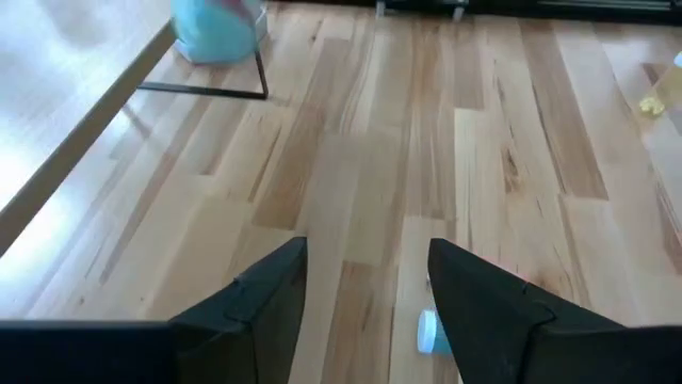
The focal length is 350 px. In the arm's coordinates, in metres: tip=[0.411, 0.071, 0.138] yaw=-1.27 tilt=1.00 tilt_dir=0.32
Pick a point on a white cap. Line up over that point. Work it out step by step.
White cap: at (427, 326)
Where the gripper would land: (367, 360)
Gap right in the picture ≈ 0.039 m
Gap up in the picture ≈ 0.016 m
Picture right, in the arm's axes = (cos(yaw), sin(yaw)) = (cos(-1.27), sin(-1.27)) = (0.296, -0.955)
Picture up, in the arm's axes = (-sin(yaw), cos(yaw)) = (0.955, 0.296)
Move = gap right × picture right + gap up × picture up = 0.039 × (0.296, -0.955) + 0.016 × (0.955, 0.296) = (0.027, -0.033) m
New position = tip + move = (0.411, 0.071) + (0.027, -0.033) = (0.438, 0.038) m
Distance to move = √(0.027² + (-0.033)²) = 0.043 m
Lined up before the move (within 0.02 m)? 0.043 ≥ 0.02, so no
